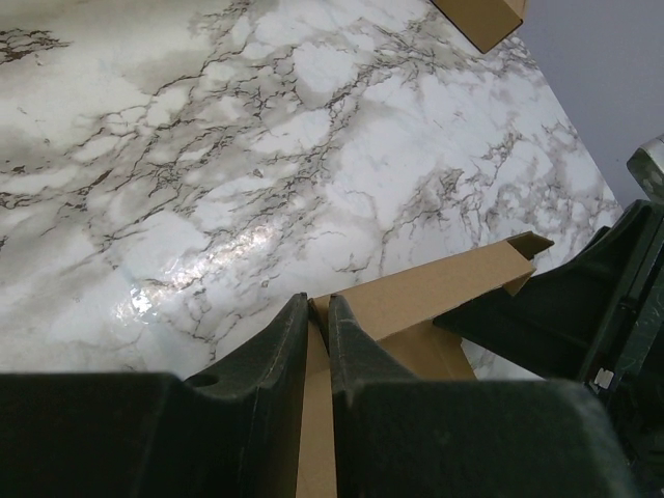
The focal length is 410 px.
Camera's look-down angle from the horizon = 52°
